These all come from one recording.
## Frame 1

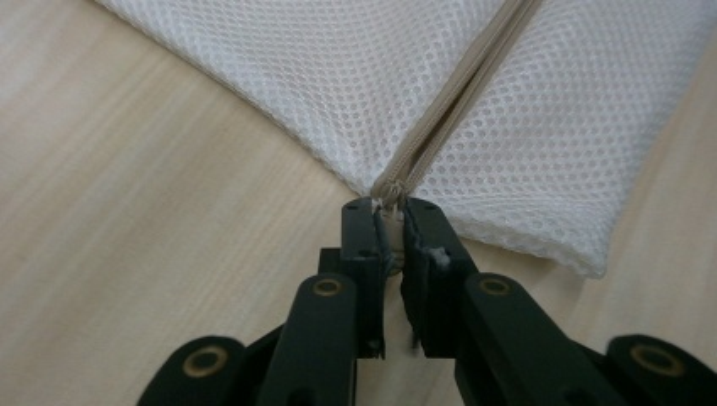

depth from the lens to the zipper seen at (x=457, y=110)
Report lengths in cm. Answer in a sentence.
The camera sees the zipper seen at (x=457, y=110) at a depth of 13.3 centimetres.
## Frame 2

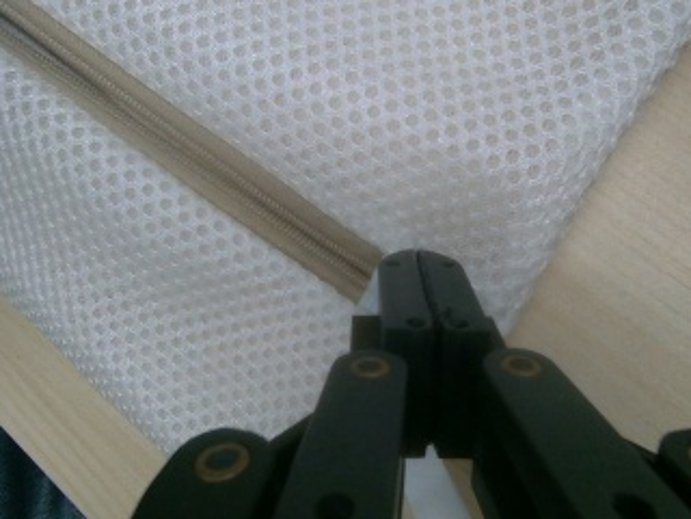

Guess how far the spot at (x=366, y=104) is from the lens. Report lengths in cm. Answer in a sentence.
Seen from the camera, the spot at (x=366, y=104) lies at a depth of 11.1 centimetres.
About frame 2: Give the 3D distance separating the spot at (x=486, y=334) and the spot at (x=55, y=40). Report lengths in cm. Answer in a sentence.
Between the spot at (x=486, y=334) and the spot at (x=55, y=40), the distance is 14.2 centimetres.
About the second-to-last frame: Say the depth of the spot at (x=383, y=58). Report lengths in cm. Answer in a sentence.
The spot at (x=383, y=58) is at a depth of 15.0 centimetres.
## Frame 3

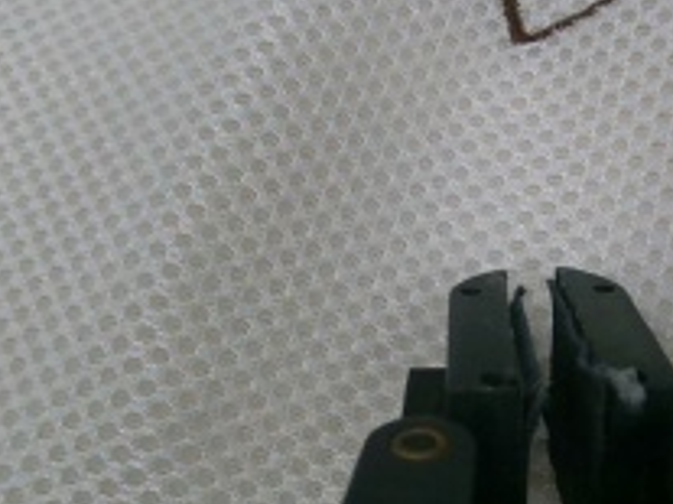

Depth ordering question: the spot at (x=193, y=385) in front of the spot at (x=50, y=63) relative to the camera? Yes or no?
Yes
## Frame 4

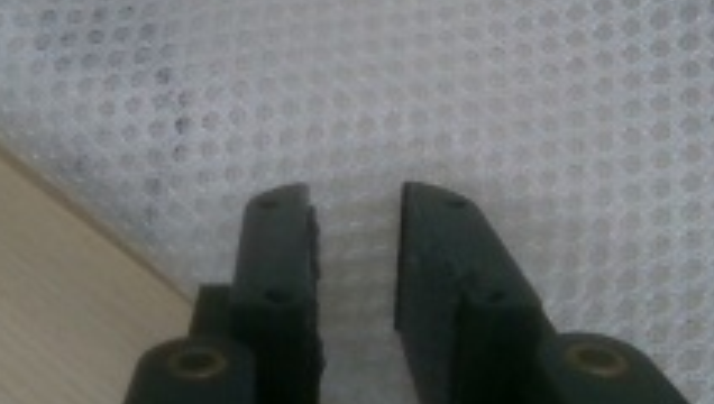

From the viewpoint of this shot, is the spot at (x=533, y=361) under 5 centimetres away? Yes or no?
No
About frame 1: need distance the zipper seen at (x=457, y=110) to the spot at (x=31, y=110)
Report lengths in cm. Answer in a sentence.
The vector from the zipper seen at (x=457, y=110) to the spot at (x=31, y=110) has a length of 16.9 centimetres.
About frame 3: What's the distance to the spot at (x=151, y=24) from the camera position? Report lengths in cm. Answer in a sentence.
Along the camera's viewing axis, the spot at (x=151, y=24) is 16.9 centimetres out.
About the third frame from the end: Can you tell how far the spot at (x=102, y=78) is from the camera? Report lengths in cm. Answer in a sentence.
Seen from the camera, the spot at (x=102, y=78) lies at a depth of 13.1 centimetres.
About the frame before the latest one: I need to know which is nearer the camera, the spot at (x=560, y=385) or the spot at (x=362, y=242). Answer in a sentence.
Of the spot at (x=560, y=385) and the spot at (x=362, y=242), the one in front from the camera's view is the spot at (x=560, y=385).
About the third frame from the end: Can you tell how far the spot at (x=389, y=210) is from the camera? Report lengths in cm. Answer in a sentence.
The picture puts the spot at (x=389, y=210) at a depth of 10.0 centimetres.
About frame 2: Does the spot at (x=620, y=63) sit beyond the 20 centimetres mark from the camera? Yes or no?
No
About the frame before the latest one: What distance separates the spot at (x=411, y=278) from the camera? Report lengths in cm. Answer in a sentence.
Relative to the camera, the spot at (x=411, y=278) sits at a depth of 13.7 centimetres.
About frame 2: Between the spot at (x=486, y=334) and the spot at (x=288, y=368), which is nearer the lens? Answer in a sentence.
The nearer to the camera, of the spot at (x=288, y=368) and the spot at (x=486, y=334), is the spot at (x=486, y=334).
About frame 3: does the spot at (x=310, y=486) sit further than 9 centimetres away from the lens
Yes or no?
Yes
